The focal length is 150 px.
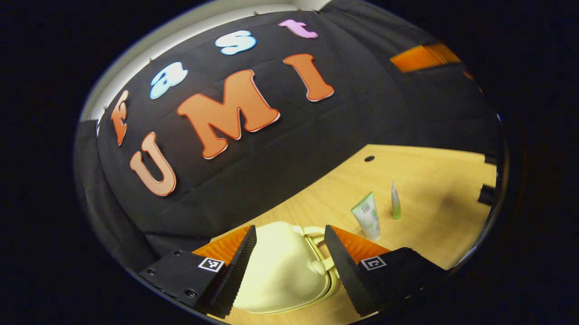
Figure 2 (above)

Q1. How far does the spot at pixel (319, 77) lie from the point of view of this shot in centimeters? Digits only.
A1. 58.3

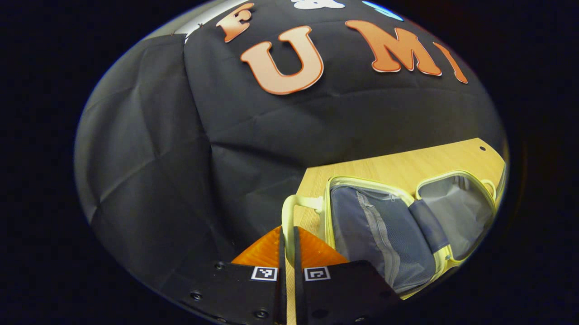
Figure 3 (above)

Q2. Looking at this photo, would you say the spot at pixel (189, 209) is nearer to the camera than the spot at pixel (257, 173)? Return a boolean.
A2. True

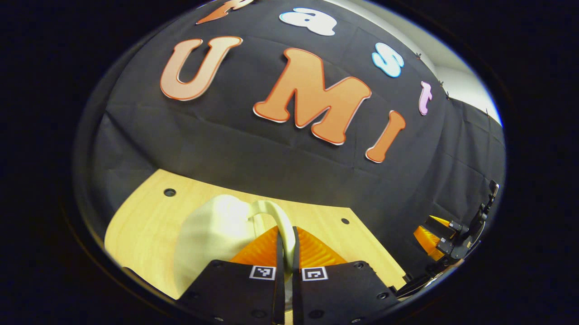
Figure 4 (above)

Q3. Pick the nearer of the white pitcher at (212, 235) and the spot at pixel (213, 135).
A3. white pitcher at (212, 235)

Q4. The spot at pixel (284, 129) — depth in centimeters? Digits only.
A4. 51.6

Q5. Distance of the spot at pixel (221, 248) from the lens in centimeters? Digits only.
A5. 10.9

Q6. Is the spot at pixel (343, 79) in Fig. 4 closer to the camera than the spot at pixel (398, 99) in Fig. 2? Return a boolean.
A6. True

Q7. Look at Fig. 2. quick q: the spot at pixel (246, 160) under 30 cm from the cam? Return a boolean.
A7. False

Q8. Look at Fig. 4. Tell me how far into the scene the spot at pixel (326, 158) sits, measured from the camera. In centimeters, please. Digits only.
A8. 62.7

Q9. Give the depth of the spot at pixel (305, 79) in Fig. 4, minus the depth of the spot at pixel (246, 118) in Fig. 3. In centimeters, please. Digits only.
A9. -20.7

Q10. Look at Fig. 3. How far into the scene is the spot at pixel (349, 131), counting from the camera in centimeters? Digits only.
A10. 56.4

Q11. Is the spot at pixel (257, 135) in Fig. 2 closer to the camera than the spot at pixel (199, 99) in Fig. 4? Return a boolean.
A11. False

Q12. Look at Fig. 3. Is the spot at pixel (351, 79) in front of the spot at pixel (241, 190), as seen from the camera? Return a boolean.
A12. True

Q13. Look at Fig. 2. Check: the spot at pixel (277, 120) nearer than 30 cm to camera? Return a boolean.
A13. False

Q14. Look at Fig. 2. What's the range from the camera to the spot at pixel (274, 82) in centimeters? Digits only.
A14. 55.3

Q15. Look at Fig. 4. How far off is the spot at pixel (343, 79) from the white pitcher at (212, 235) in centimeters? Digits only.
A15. 60.3

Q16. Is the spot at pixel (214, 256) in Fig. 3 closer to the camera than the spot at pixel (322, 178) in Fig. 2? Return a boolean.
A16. True

